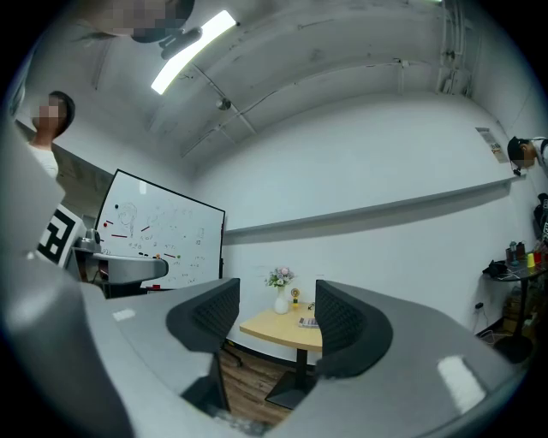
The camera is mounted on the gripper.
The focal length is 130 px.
I'd like the distance from the camera to the spot at (x=175, y=123). [metres] Reply in plain English. Around 1.64 meters.
How far off is the spot at (x=199, y=199) from the calculator near (x=308, y=322) in metres? Reply in plain English. Straight line: 2.24 meters.
Which is further off, the calculator near (x=308, y=322) or the spot at (x=199, y=150)? Reply in plain English. The spot at (x=199, y=150) is the more distant one.
Determine whether the spot at (x=240, y=239) or the spot at (x=316, y=199) is closer to the camera. Reply in plain English. I'd say the spot at (x=316, y=199).
is the spot at (x=223, y=221) more distant from the lens than the spot at (x=175, y=204) yes
Work out how far the spot at (x=199, y=199) is from the camera's viewpoint. [metres] Reply in plain English. It's roughly 2.01 meters from the lens.
